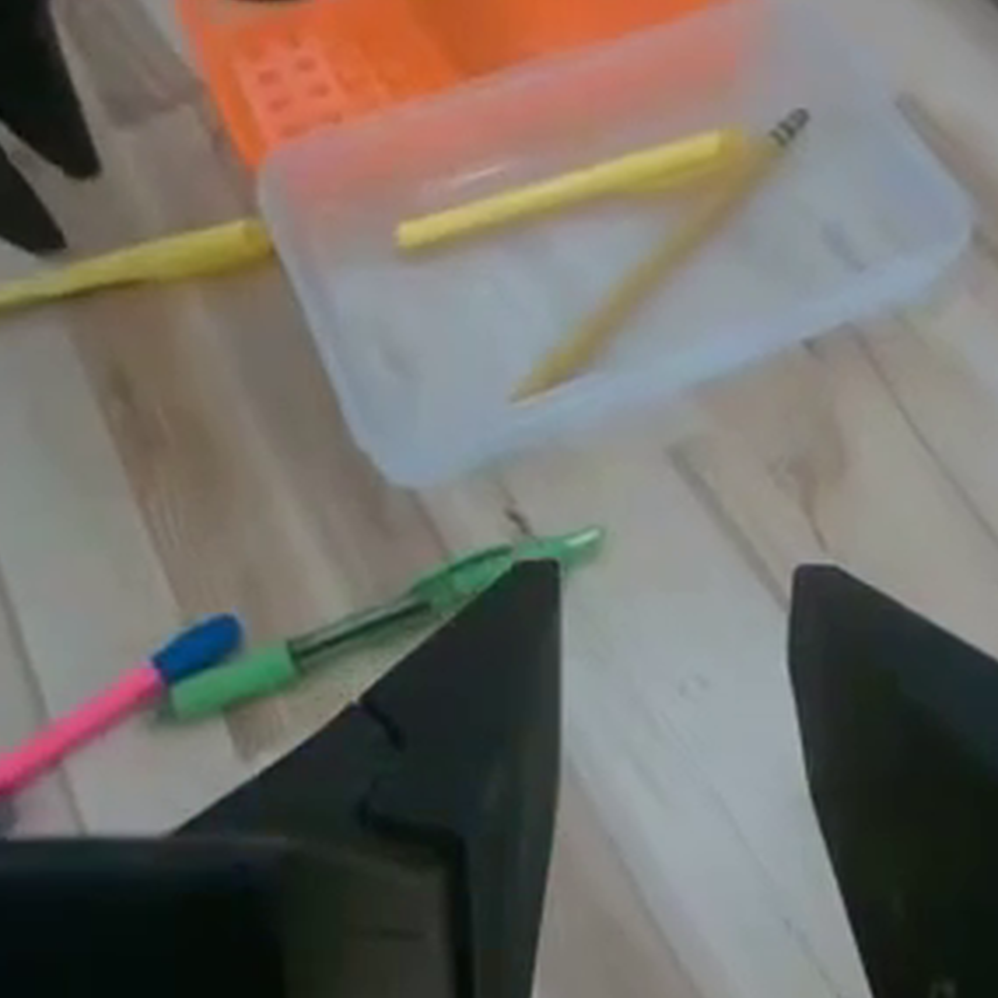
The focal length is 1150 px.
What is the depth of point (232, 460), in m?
0.37
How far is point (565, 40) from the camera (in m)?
0.47
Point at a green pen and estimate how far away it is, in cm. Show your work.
Pixel: (267, 670)
Opposite edges: (162, 712), (594, 529)
Apparent span = sqrt((594 - 162)**2 + (712 - 529)**2) = 469 px
True span ~ 13.6 cm
Depth = focal length * true span / apparent span = 1150 * 13.6 / 469 = 33.3 cm
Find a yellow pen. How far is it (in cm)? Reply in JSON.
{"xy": [204, 250], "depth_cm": 40.7}
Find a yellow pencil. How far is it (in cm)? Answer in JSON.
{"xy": [572, 355], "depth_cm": 38.6}
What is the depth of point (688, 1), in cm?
48.2
